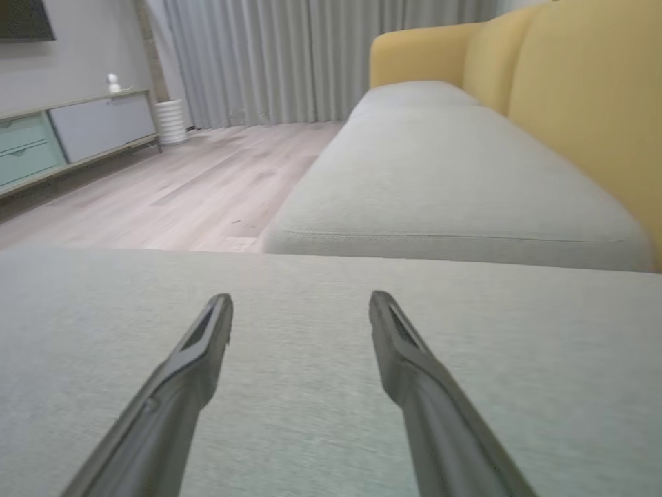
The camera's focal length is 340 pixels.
* **depth at the point at [94, 190]:** 1.98 m
* **measured distance the point at [19, 239] to the point at [441, 291]:** 1.90 m
* **depth of the point at [341, 122]:** 3.38 m
* **farther from lens, the point at [516, 91] or the point at [1, 435]:** the point at [516, 91]
* **estimated 3D distance, the point at [400, 176] to the point at [516, 91]:** 0.93 m
* **est. distance the point at [1, 435] to the point at [94, 190]:** 2.25 m
* **less depth (the point at [400, 176] vs the point at [441, 291]):** the point at [441, 291]
